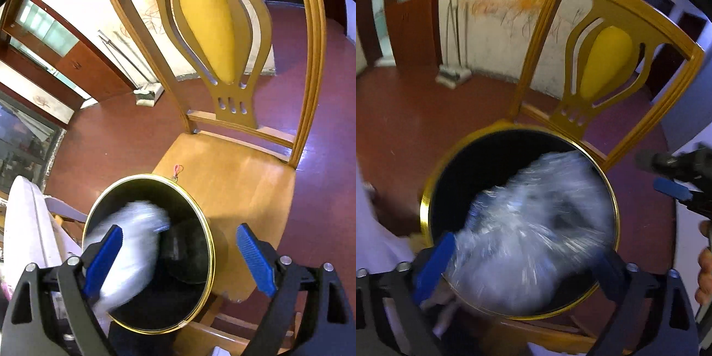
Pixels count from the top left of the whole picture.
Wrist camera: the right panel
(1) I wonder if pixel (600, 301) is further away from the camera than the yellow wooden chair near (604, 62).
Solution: yes
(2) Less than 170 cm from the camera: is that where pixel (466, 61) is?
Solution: yes
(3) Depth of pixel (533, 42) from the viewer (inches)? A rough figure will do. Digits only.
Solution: 14
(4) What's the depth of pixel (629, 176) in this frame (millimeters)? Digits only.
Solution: 1161
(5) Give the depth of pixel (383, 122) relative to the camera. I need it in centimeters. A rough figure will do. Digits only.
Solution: 86
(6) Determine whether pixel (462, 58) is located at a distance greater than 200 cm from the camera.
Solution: no
